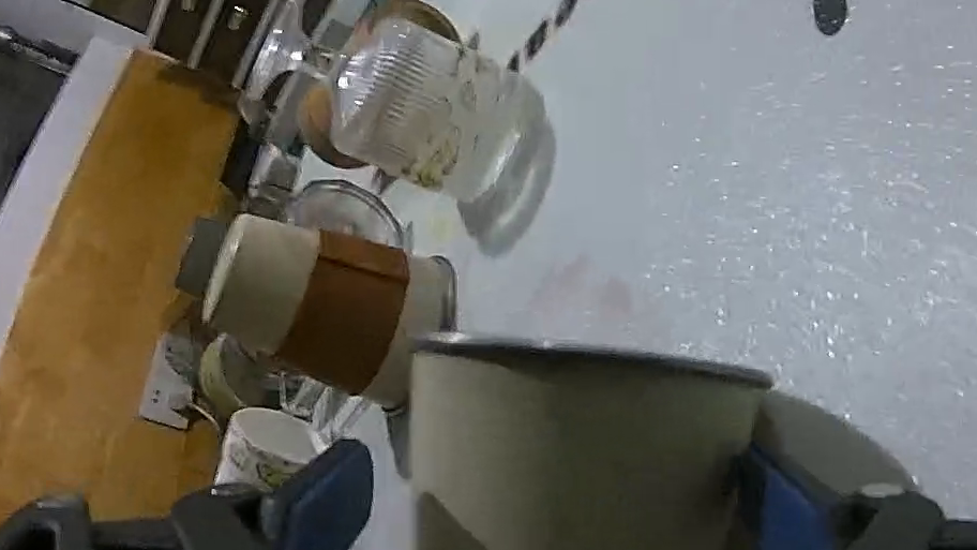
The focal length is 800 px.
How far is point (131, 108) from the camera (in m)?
1.47
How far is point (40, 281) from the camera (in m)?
1.19
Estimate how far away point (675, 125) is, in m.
0.26
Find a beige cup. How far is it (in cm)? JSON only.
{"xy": [570, 476], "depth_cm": 11.4}
